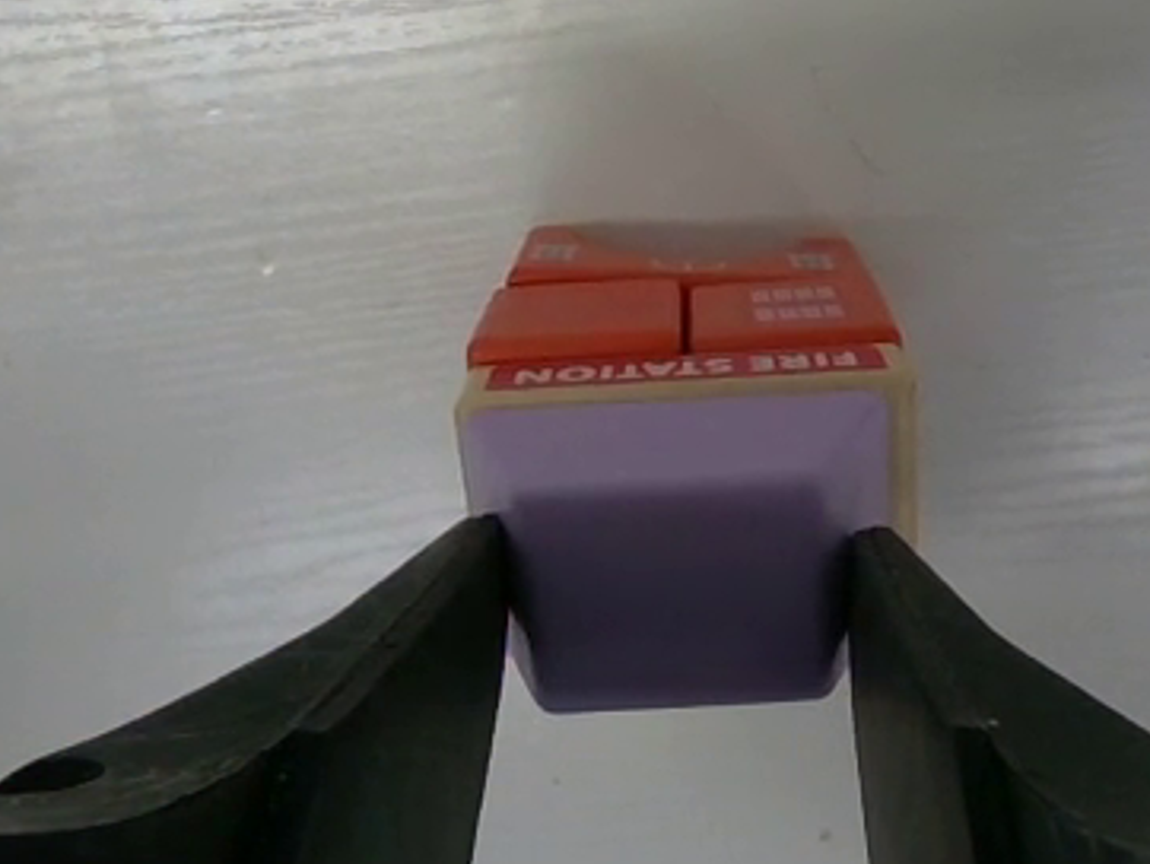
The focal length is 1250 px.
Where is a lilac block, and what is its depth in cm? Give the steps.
Location: (678, 532)
Edge pixels: (675, 403), (692, 704)
Apparent size = √((692 - 675)² + (704 - 403)²) = 301 px
Physical size ≈ 3.5 cm
Depth = focal length · physical size / apparent size = 1250 · 3.5 / 301 = 14.5 cm
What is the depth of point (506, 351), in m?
0.169
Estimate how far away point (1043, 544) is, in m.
0.250
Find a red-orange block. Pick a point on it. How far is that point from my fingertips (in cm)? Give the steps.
Where the fingertips would meet: at (675, 555), depth ≈ 14.9 cm
Red-orange block: at (579, 322), depth ≈ 17.4 cm
Forward = object depth - fingertip depth = 17.4 - 14.9 = 2.5 cm
Right of the fingertips ≈ -1.4 cm
Down from the fingertips ≈ -2.9 cm
Straight-line distance = √(forward² + right² + down²) = √(2.5² + (-1.4)² + (-2.9)²) = 4.1 cm
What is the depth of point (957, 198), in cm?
22.5
